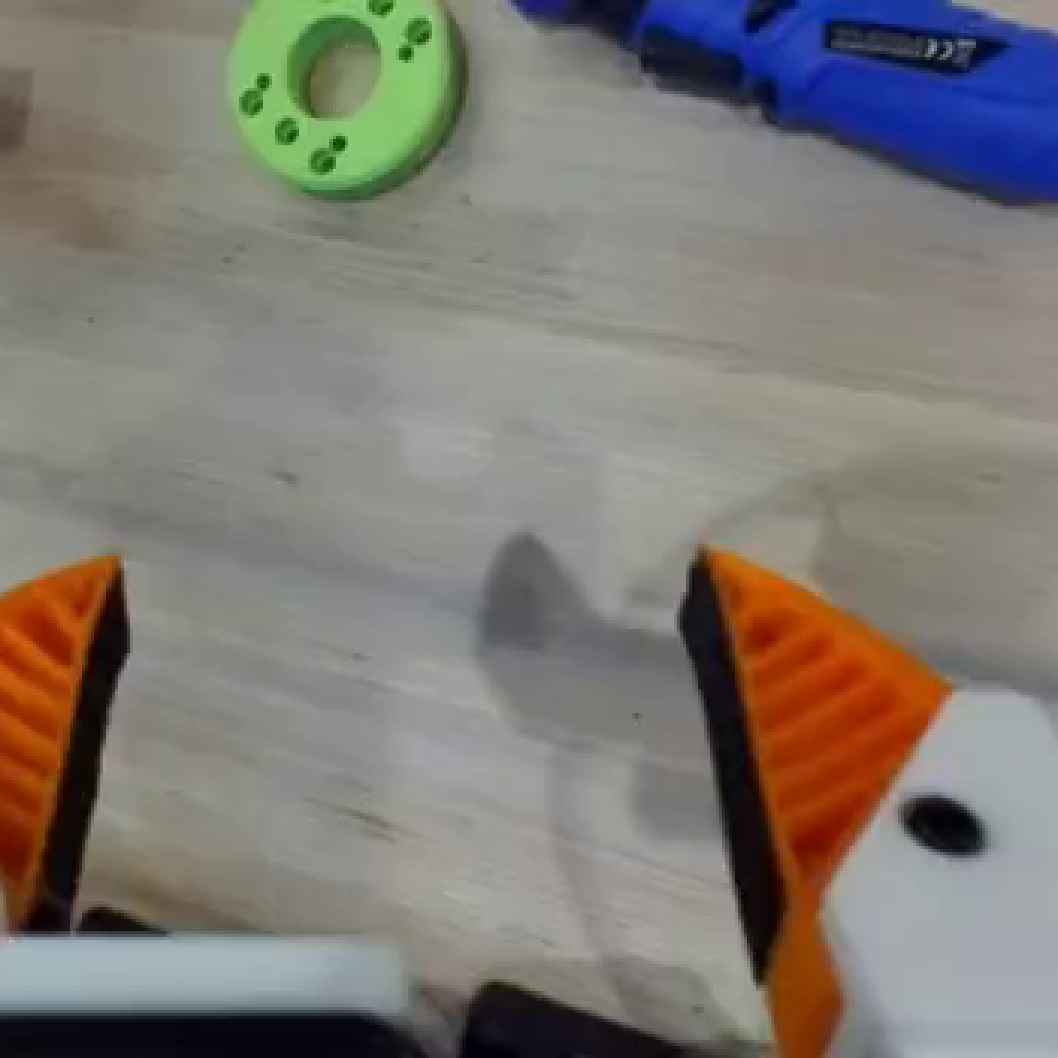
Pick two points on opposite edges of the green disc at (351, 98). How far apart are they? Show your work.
Actual span ≈ 8.9 cm
Endpoints: (228, 98), (457, 98)
Span in the image = 457 - 228 = 229 px
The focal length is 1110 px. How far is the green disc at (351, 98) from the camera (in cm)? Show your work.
Depth = focal length * actual span / span in the image = 1110 * 8.9 / 229 = 43.1 cm
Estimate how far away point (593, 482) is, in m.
0.409
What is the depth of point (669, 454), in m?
0.400
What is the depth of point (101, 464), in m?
0.471
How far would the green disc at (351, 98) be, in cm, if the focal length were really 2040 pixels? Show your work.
Depth = focal length * actual span / span in the image = 2040 * 8.9 / 229 = 79.3 cm
